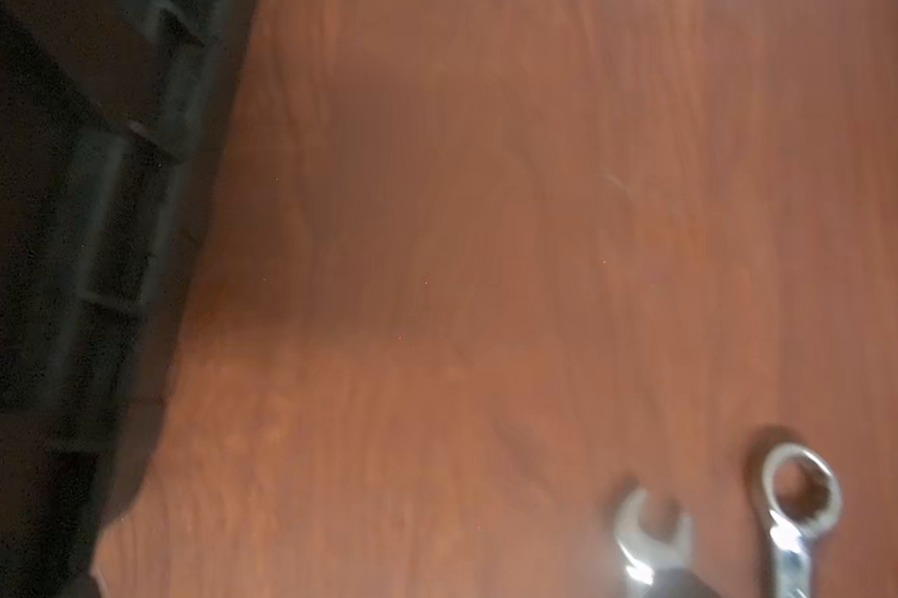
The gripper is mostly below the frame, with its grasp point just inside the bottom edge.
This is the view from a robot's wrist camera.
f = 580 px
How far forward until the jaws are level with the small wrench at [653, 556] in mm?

80

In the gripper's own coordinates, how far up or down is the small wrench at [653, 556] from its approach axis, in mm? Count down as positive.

100

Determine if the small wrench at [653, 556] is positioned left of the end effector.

No

